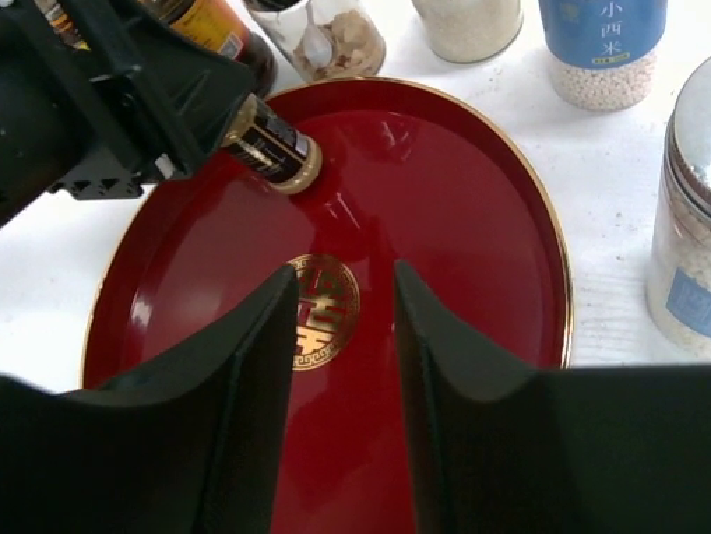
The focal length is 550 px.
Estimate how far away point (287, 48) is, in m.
0.36
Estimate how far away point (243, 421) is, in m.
0.08
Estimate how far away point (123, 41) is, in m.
0.20
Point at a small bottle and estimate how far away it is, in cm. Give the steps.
Pixel: (270, 148)
Endpoints: (254, 172), (291, 126)
Span in the image = √((291 − 254)² + (172 − 126)²) = 59 px
True span ≈ 3.6 cm
Distance = focal length × true span ÷ span in the image = 550 × 3.6 ÷ 59 = 33.6 cm
